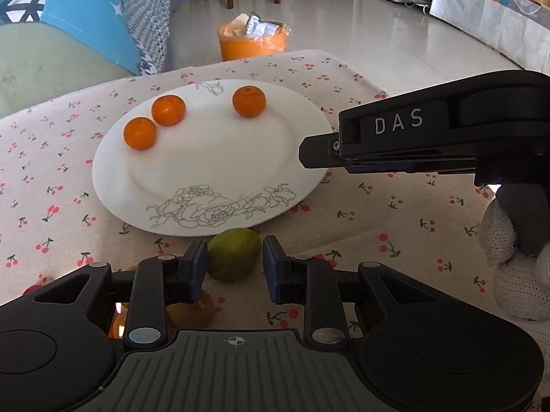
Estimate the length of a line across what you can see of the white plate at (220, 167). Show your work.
True size: about 19.9 cm
Edge pixels: (92, 183), (330, 132)
Size in the image = sqrt((330 - 92)^2 + (183 - 132)^2) = 243 px
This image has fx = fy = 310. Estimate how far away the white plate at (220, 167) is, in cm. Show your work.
Distance = focal length * true size / size in the image = 310 * 19.9 / 243 = 25.4 cm
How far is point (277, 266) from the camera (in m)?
0.106
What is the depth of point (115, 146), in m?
0.270
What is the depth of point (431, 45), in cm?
141.9
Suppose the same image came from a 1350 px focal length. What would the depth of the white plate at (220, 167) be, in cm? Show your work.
Distance = focal length * true size / size in the image = 1350 * 19.9 / 243 = 110.6 cm
